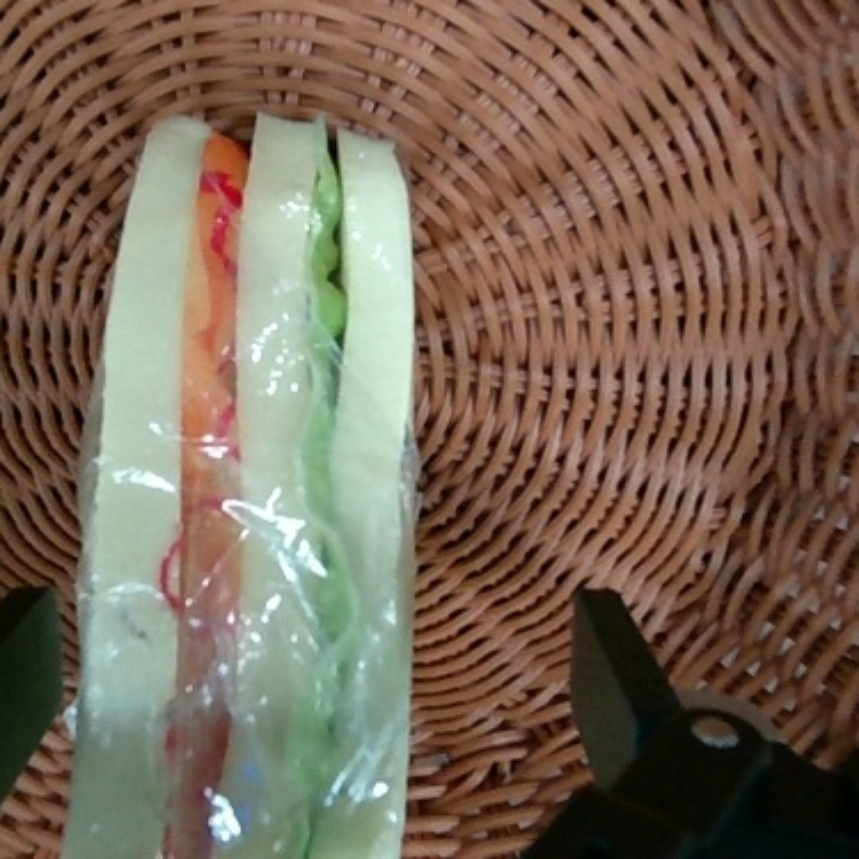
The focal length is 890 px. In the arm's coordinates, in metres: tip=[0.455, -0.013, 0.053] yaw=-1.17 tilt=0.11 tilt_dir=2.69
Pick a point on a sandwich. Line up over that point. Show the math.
Sandwich: at (255, 516)
Where the gripper would land: (322, 605)
Error right in the image ≈ -0.003 m
Error up in the image ≈ 0.033 m
Image right, in the arm's axes = (cos(yaw), sin(yaw)) = (cos(-1.17), sin(-1.17)) = (0.390, -0.921)
Image up, in the arm's axes = (-sin(yaw), cos(yaw)) = (0.921, 0.390)
Move = error right × image right + error up × image up = -0.003 × (0.390, -0.921) + 0.033 × (0.921, 0.390) = (0.029, 0.016) m
Target = tip + move = (0.455, -0.013) + (0.029, 0.016) = (0.484, 0.003) m
Length of the move = √(0.029² + 0.016²) = 0.033 m
Already lined up (within 0.02 m)? 0.033 ≥ 0.02, so no
